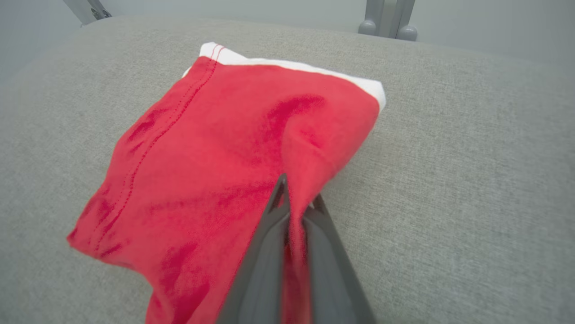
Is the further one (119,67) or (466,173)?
(119,67)

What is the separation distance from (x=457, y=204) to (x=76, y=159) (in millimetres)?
316

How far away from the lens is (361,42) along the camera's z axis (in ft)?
0.836

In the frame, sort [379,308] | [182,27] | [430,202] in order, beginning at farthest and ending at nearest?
1. [182,27]
2. [430,202]
3. [379,308]

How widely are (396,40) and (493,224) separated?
0.729 feet

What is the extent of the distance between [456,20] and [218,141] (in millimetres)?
543

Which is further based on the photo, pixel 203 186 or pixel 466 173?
pixel 466 173

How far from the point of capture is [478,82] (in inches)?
7.64

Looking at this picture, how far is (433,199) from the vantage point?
0.139 m

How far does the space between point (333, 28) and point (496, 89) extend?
445mm

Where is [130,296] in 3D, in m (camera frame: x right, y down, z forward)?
(-0.100, 0.086, 0.136)

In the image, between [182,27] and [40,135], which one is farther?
[182,27]

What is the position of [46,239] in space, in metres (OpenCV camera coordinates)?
(-0.192, 0.063, 0.167)

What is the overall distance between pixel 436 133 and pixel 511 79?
0.364ft

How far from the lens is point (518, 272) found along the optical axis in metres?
0.113

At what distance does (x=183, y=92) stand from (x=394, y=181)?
0.155m

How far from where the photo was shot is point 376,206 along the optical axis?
0.465 ft

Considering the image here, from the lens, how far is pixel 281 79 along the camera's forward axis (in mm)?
127

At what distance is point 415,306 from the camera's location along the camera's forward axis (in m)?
0.113

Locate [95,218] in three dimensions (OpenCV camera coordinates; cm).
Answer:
(-11.2, 3.4, 12.6)

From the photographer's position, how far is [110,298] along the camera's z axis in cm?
13.8

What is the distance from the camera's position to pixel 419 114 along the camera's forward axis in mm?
177

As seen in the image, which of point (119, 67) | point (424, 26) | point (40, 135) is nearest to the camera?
point (40, 135)
